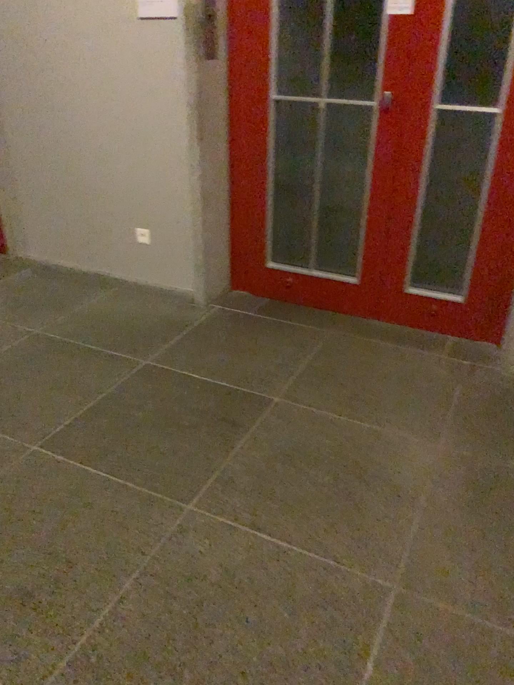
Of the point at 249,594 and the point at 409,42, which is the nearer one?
the point at 249,594

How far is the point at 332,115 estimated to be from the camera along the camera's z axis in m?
2.70

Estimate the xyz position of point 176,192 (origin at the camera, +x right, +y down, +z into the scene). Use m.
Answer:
(-0.42, -0.75, 2.98)

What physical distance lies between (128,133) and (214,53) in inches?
23.7

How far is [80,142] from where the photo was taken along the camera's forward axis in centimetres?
311

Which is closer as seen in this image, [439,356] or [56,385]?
[56,385]

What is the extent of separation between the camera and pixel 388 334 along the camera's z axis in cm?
292

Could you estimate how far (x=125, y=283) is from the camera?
3408mm

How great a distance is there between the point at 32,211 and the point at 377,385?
2.38 meters

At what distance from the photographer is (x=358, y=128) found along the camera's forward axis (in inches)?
105

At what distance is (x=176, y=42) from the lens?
104 inches

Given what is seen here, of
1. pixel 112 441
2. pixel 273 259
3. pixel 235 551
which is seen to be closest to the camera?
pixel 235 551

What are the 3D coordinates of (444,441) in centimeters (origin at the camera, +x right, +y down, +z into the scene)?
(71, 40, 215)

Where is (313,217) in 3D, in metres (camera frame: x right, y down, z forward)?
(0.30, -0.62, 3.00)

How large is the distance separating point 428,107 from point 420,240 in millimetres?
614

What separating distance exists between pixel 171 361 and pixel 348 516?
3.87 ft

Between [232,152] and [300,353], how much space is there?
3.71ft

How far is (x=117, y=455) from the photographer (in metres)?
2.07

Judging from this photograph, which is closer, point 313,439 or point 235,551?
point 235,551

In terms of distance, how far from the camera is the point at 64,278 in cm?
352

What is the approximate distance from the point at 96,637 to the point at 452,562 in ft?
3.32

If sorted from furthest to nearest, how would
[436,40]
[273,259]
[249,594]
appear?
[273,259]
[436,40]
[249,594]

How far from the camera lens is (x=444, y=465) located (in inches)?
80.0
